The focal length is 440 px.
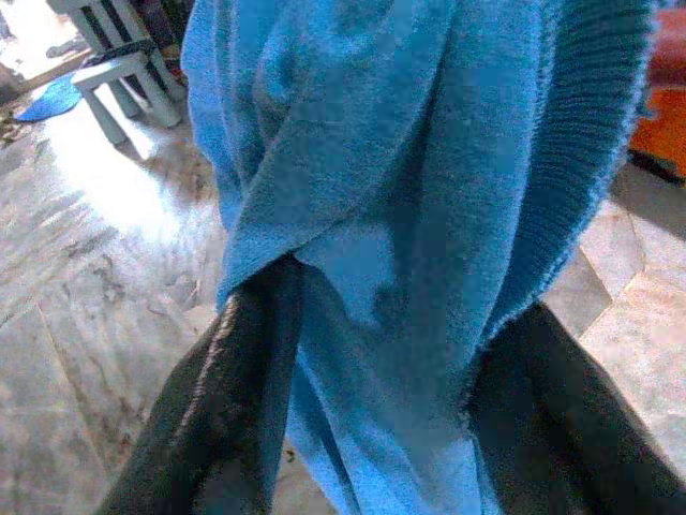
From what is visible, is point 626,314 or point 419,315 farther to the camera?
point 626,314

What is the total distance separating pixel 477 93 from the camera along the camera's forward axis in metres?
0.06

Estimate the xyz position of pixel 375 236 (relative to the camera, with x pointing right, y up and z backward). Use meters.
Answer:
(0.005, 0.004, -0.080)

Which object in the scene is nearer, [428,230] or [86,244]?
[428,230]

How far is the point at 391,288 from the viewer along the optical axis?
0.08 metres

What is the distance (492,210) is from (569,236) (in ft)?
0.04

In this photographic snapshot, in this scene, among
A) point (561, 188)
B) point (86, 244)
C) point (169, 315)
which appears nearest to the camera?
point (561, 188)

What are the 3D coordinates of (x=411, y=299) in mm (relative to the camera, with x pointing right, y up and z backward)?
(12, -7, -77)

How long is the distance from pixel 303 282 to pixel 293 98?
39 millimetres

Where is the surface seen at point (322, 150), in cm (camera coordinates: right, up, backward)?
(-0.4, 1.8, -7.3)

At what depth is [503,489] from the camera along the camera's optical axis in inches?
2.55

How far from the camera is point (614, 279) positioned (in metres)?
0.88

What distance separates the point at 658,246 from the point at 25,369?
147.1cm

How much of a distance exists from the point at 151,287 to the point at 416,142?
3.917 feet

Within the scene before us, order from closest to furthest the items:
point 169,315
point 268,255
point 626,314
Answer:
point 268,255
point 626,314
point 169,315

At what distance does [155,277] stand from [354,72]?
120.7cm

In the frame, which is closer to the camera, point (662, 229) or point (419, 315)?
point (419, 315)

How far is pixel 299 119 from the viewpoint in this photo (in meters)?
0.07

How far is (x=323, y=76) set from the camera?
0.07 m

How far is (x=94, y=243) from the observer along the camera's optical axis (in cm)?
131.1

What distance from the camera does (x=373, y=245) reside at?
81 mm

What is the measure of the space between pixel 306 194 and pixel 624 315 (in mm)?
942

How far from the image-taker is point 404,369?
3.29 inches
